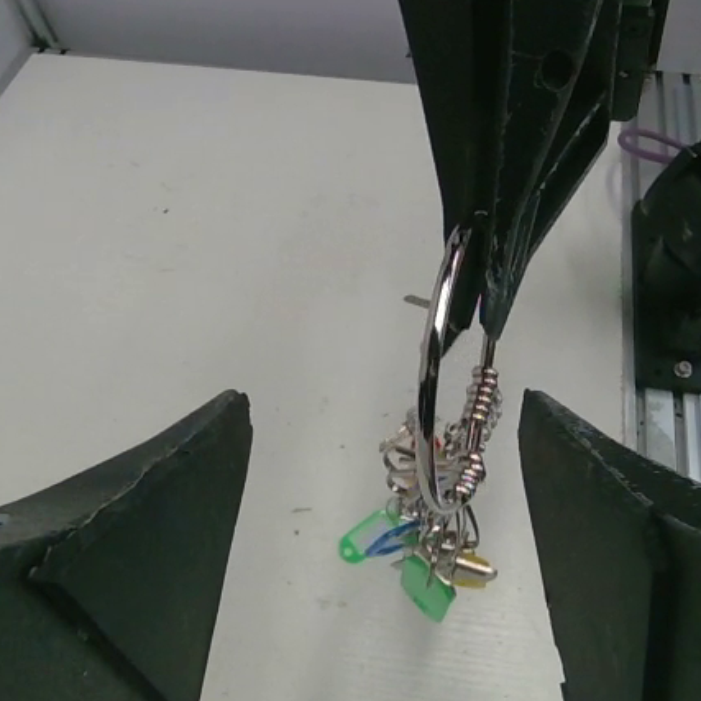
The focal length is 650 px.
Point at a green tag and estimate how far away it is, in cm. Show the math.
Position in the image: (355, 545)
Opposite edges: (342, 559), (387, 513)
Span in the image = √((387 − 342)² + (559 − 513)²) = 64 px
Real span ≈ 4.5 cm
Depth = focal length × real span / span in the image = 650 × 4.5 / 64 = 45.7 cm
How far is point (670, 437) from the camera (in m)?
0.499
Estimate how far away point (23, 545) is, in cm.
6.1
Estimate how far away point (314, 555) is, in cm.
46.0
